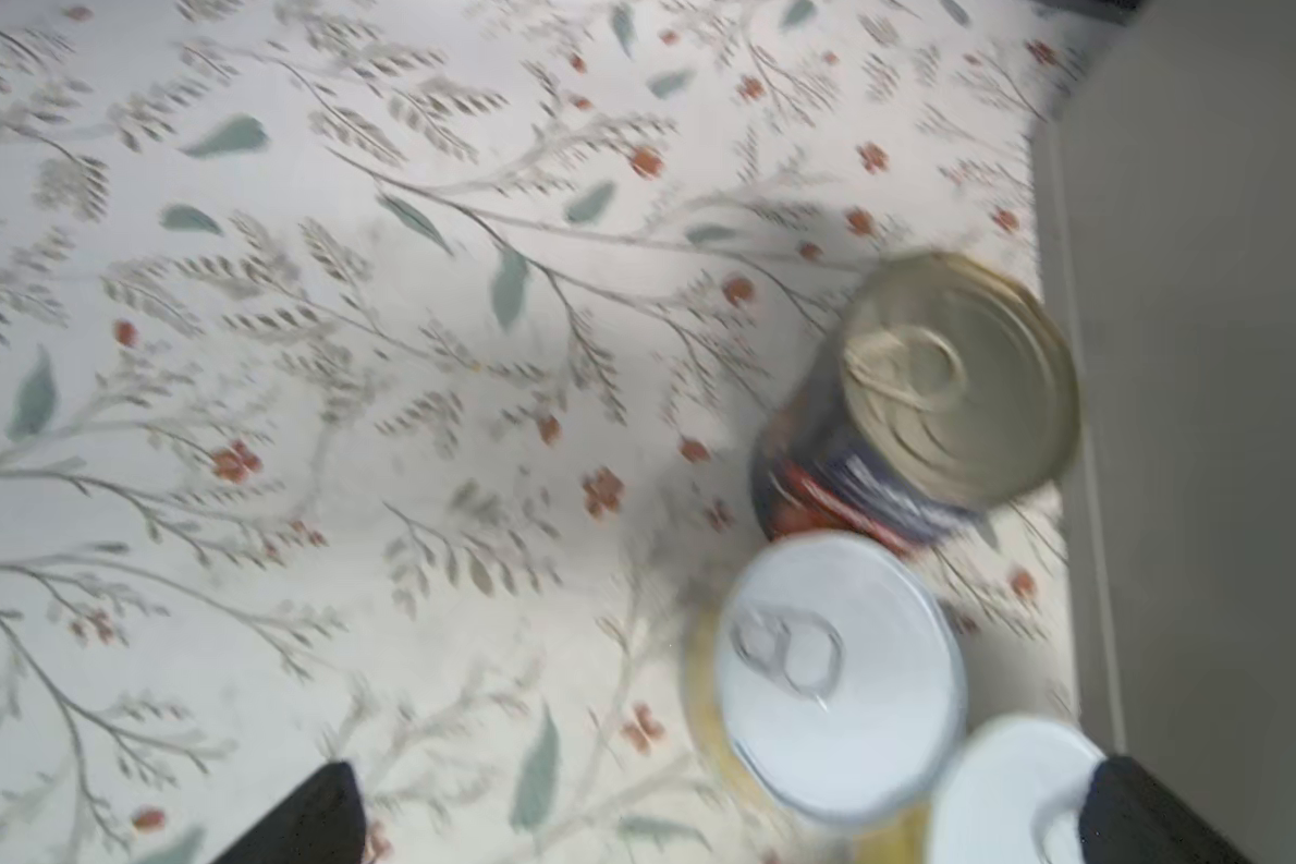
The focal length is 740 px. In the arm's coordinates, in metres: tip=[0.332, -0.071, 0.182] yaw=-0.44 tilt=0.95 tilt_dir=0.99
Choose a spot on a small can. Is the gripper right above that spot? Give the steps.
Small can: at (929, 420)
Going straight down, the gripper lands at: (619, 791)
Gap right in the picture ~ 0.071 m
Gap up in the picture ~ 0.083 m
Picture right, in the arm's axes = (cos(yaw), sin(yaw)) = (cos(-0.44), sin(-0.44)) = (0.905, -0.426)
Picture up, in the arm's axes = (-sin(yaw), cos(yaw)) = (0.426, 0.905)
Move = gap right * picture right + gap up * picture up = 0.071 * (0.905, -0.426) + 0.083 * (0.426, 0.905) = (0.100, 0.045) m
Goal = tip + move = (0.332, -0.071) + (0.100, 0.045) = (0.432, -0.026) m
Length of the move = sqrt(0.100**2 + 0.045**2) = 0.110 m
Lined up (within 0.02 m)? 0.110 >= 0.02, so no
